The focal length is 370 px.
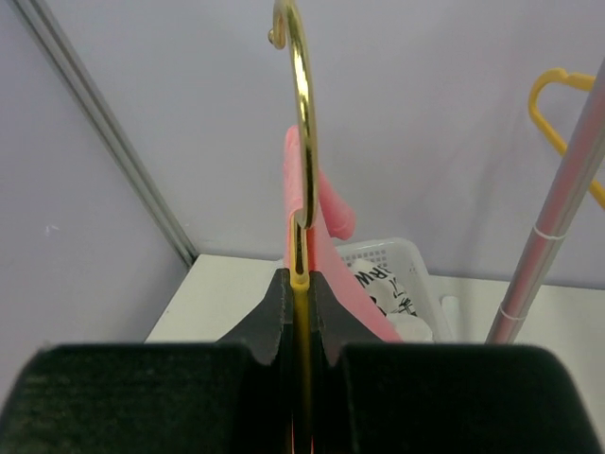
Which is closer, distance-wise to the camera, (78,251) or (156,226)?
(78,251)

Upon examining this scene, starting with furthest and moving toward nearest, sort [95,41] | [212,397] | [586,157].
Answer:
[95,41]
[586,157]
[212,397]

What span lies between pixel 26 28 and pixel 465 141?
25.11 inches

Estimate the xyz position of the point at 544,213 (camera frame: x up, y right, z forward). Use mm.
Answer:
(13, 169, 259)

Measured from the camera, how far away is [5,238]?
1.701 feet

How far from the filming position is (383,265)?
2.135 ft

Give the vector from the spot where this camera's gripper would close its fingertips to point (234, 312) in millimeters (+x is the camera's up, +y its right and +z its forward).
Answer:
(-141, -139, 582)

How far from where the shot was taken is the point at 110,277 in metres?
0.69

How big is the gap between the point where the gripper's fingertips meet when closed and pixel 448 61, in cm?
39.1

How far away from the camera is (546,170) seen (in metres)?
0.49

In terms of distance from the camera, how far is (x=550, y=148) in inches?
18.33

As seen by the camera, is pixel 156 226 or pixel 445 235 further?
pixel 156 226

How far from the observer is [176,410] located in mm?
30

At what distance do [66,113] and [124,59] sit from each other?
0.14 metres

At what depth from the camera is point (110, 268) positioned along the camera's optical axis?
0.69m

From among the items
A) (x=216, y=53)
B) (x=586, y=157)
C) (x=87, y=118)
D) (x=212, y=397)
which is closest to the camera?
(x=212, y=397)

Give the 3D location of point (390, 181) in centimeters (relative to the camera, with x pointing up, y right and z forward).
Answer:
(7.7, 13.1, 57.3)

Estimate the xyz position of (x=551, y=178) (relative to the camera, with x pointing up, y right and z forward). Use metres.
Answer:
(0.071, 0.330, 0.493)

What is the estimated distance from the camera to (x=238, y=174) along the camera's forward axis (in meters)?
0.66

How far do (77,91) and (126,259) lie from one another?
1.024ft

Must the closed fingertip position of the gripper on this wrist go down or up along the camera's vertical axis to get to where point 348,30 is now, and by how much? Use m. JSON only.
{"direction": "up", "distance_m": 0.257}

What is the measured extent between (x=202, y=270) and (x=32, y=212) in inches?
13.94

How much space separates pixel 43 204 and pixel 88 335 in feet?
0.80

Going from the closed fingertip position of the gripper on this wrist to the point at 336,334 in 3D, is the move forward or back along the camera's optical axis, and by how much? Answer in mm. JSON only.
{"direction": "back", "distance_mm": 66}

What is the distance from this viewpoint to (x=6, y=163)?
51.3cm

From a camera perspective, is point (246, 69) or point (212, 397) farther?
point (246, 69)

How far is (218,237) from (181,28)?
0.43 meters
